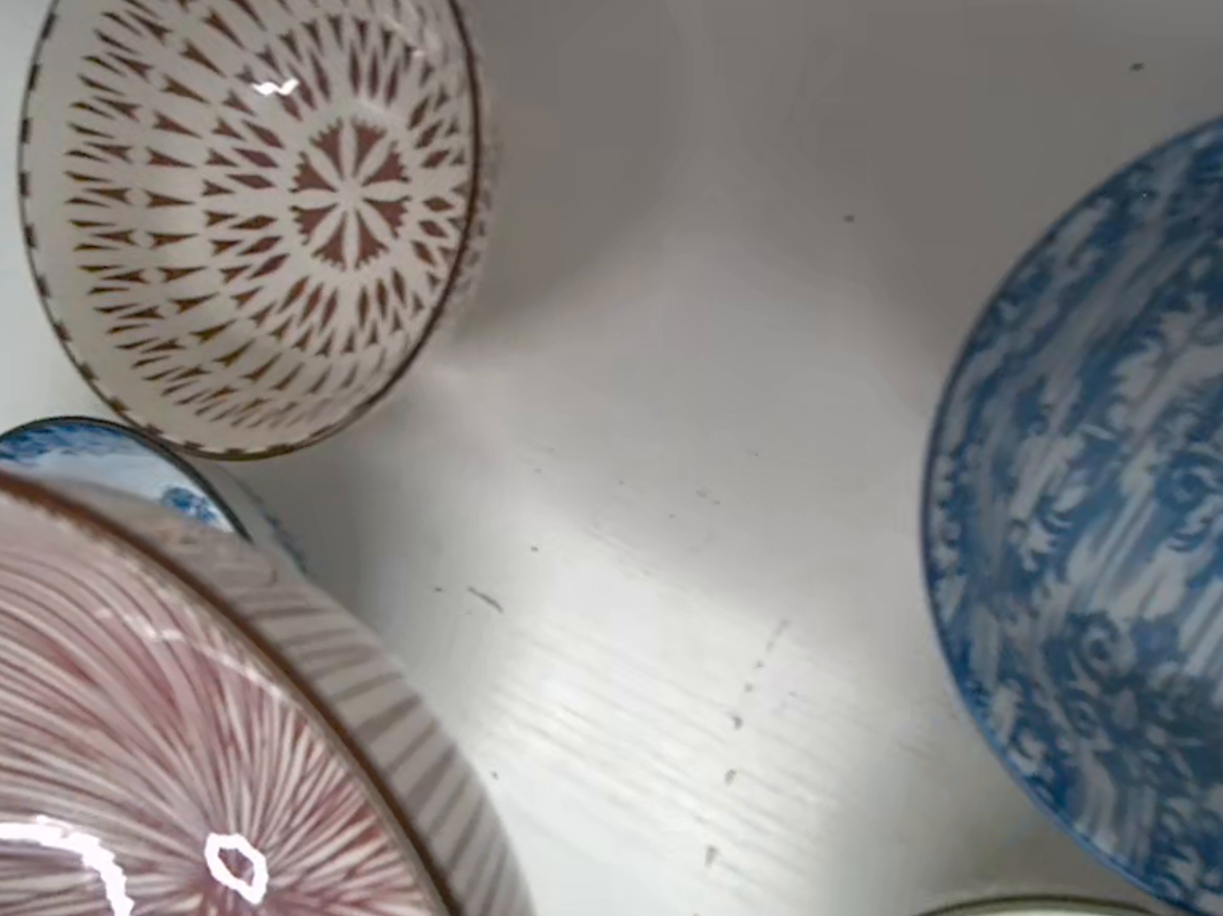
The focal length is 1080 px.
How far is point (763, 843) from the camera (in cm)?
24.3
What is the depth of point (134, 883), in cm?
13.6
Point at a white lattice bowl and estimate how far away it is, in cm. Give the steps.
Pixel: (259, 144)
Edge pixels: (23, 207), (480, 95)
Span in the image = sqrt((480 - 23)**2 + (207 - 95)**2) = 471 px
True span ~ 10.4 cm
Depth = focal length * true span / span in the image = 1080 * 10.4 / 471 = 23.8 cm
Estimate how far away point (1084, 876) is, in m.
0.220
